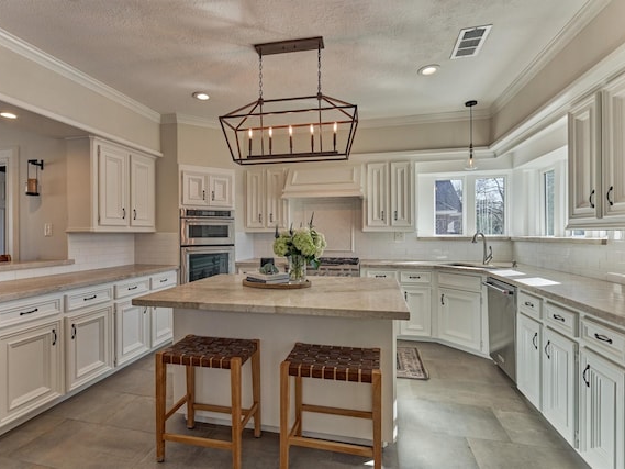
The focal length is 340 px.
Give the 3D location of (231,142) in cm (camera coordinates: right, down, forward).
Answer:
(-109, -123, 450)

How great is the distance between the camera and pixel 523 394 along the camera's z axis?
9.06 feet

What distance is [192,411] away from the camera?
2.25 meters

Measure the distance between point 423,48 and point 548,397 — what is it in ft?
8.64

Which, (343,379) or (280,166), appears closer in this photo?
(343,379)

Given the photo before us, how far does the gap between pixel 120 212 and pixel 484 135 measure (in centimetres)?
420

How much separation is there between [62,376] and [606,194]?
12.7ft

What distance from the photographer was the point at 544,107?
2.68 m

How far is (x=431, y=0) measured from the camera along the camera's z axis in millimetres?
2131

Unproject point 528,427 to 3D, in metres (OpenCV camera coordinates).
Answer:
(1.46, 1.30, 2.36)

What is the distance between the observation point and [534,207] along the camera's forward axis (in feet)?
13.0

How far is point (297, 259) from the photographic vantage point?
2.46 m

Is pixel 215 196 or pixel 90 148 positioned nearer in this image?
pixel 90 148

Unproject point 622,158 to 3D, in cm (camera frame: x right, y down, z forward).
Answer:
(170, -42, 194)

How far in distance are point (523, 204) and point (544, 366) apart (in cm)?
231

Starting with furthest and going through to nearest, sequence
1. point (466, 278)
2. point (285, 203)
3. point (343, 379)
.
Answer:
point (285, 203), point (466, 278), point (343, 379)

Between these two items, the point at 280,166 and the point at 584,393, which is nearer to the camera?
the point at 584,393

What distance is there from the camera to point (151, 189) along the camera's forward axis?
13.0 feet

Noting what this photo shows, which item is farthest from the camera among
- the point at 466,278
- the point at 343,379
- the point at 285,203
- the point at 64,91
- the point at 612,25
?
the point at 285,203

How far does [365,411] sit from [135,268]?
285cm

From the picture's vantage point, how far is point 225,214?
14.4 feet

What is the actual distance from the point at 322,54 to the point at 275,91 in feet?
2.76

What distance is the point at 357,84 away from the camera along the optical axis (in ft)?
10.9
